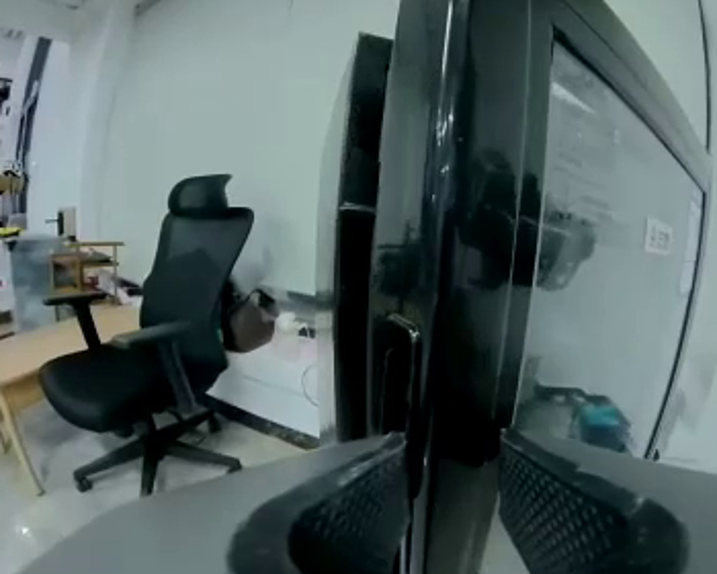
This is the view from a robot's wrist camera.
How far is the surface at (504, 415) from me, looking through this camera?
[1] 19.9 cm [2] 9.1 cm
2
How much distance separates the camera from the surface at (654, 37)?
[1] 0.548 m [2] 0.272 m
1
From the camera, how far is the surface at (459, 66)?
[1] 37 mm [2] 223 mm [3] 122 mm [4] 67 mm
4
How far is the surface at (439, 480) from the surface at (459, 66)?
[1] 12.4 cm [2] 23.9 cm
1
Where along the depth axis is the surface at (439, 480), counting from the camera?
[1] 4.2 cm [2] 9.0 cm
2
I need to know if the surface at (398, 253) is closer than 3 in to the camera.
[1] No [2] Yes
1
